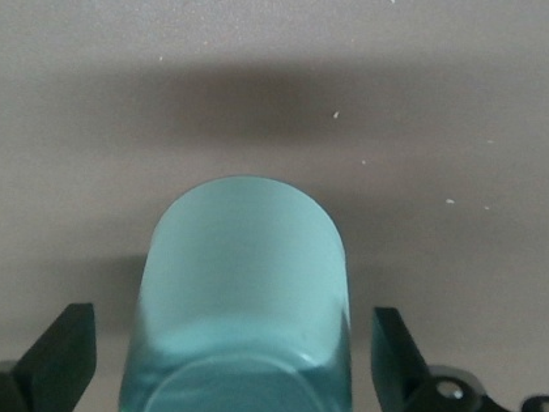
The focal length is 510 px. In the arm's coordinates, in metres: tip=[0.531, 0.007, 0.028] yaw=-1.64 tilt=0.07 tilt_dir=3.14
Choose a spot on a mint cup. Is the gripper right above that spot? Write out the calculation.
Mint cup: pixel (237, 364)
Spot straight below the gripper: (237, 322)
Offset right in the image ≈ 0.004 m
Offset up in the image ≈ 0.019 m (measured in the arm's xy plane; from this camera angle, the point appears below the landing spot)
Image right, in the arm's axes = (cos(yaw), sin(yaw)) = (cos(-1.64), sin(-1.64)) = (-0.069, -0.998)
Image up, in the arm's axes = (-sin(yaw), cos(yaw)) = (0.998, -0.069)
Move = offset right × image right + offset up × image up = 0.004 × (-0.069, -0.998) + 0.019 × (0.998, -0.069) = (0.019, -0.005) m
New position = tip + move = (0.531, 0.007) + (0.019, -0.005) = (0.550, 0.002) m
Distance to move = √(0.019² + (-0.005)²) = 0.01965 m
Lined up (within 0.02 m)? 0.01965 < 0.02, so yes
